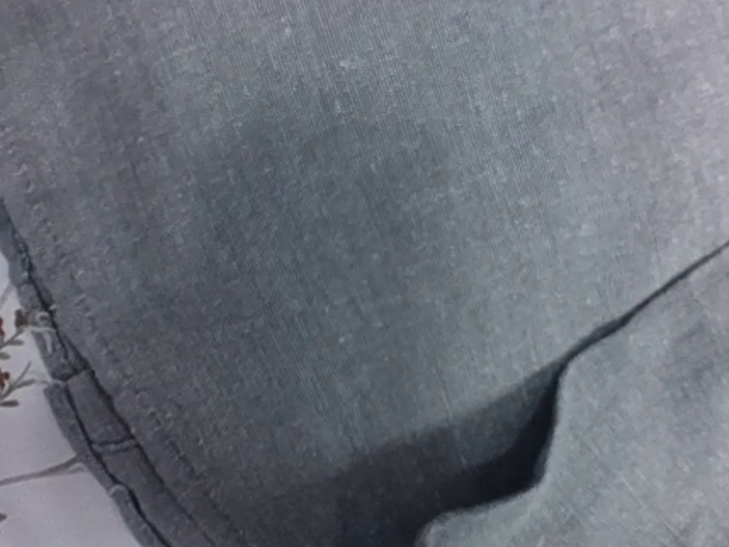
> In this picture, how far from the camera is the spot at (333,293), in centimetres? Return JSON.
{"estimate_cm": 9.5}
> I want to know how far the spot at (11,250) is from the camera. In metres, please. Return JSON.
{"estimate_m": 0.089}
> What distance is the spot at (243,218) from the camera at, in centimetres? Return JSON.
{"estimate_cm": 9.2}
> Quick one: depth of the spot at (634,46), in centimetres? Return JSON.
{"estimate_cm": 9.3}
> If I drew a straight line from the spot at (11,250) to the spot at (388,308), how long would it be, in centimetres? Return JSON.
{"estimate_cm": 6.7}
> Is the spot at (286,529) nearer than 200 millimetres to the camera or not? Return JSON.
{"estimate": true}
